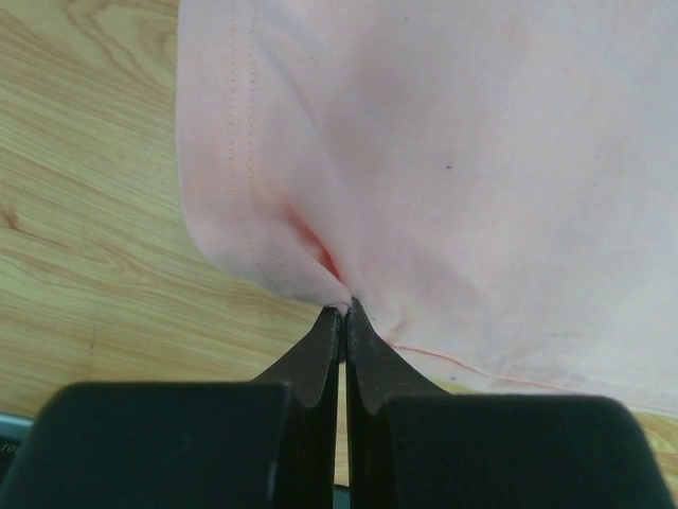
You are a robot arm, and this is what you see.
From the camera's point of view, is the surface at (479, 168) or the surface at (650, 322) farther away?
the surface at (650, 322)

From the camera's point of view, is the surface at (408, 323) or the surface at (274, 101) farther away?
the surface at (408, 323)

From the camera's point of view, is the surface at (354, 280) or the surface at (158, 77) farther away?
the surface at (354, 280)

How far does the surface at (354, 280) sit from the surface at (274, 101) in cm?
7.8 cm

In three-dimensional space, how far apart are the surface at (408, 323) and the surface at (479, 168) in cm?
7.5 cm

